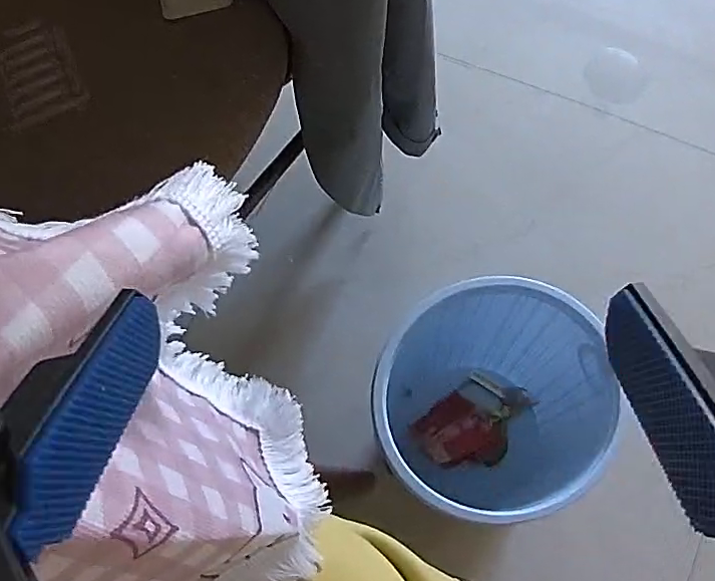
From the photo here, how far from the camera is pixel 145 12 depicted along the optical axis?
0.553m

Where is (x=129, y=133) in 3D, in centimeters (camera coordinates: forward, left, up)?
(48.5, 19.3, 12.4)

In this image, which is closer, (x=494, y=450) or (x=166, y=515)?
(x=166, y=515)

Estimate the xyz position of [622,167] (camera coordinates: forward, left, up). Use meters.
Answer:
(0.956, -0.443, 0.190)

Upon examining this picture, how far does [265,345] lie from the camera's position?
852mm

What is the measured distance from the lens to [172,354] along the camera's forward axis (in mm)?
285

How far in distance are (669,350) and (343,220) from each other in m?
0.844

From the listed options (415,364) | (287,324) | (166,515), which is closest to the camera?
(166,515)

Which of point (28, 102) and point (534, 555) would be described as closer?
point (28, 102)

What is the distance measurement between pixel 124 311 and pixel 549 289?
1.770 ft

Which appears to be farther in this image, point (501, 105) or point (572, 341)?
point (501, 105)

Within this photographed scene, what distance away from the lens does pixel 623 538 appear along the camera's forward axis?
29.02 inches

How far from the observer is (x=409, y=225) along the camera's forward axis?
0.921 metres

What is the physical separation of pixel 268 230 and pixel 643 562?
72.2 cm

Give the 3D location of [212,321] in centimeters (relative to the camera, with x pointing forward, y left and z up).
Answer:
(86.4, 20.4, -4.9)

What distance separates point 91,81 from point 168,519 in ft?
1.484

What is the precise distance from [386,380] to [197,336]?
1.219ft

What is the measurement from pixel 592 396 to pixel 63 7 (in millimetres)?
694

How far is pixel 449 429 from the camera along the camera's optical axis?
0.748 meters

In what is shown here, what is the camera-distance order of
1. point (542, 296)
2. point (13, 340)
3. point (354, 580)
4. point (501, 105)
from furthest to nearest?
point (501, 105) → point (542, 296) → point (354, 580) → point (13, 340)

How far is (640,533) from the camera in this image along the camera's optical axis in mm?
737

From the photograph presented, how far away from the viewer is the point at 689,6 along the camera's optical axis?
3.631 ft

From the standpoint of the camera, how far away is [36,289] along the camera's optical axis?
0.418 ft
